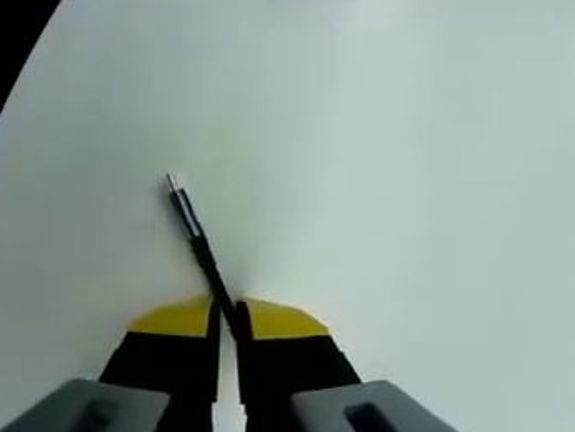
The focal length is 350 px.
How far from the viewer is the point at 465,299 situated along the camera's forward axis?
0.163m

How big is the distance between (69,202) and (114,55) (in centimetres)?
6.6

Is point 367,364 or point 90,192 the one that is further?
point 367,364

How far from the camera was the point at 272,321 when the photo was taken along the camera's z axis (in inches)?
4.25

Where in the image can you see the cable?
[195,236]

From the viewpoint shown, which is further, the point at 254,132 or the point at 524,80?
the point at 524,80

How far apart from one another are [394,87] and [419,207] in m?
0.058

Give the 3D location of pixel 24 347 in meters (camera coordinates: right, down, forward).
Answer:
(-0.104, 0.062, 0.112)

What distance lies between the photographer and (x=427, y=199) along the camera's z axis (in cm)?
16.0

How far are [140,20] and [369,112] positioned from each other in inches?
4.42

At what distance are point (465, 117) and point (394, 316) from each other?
0.353 feet

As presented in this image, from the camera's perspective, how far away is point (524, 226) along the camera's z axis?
7.02 inches

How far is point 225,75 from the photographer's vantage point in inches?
5.47

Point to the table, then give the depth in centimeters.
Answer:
(475, 159), 17.0 centimeters

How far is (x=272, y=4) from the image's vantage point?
0.146 meters

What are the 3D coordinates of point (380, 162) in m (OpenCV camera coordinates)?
(0.042, -0.022, 0.154)

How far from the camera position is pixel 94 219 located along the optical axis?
12.3cm

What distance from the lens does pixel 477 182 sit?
16.9cm
